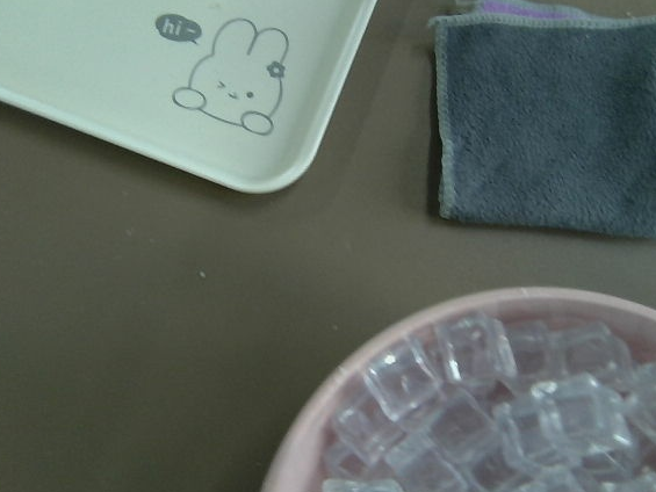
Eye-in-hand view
Seen from the camera, the spot at pixel x=119, y=392 lies at a depth of 275 millimetres.
The photo places the spot at pixel x=478, y=56 at a depth of 295 millimetres.
Out of the spot at pixel x=167, y=368 and the spot at pixel x=516, y=346, the one further from the camera is the spot at pixel x=167, y=368.
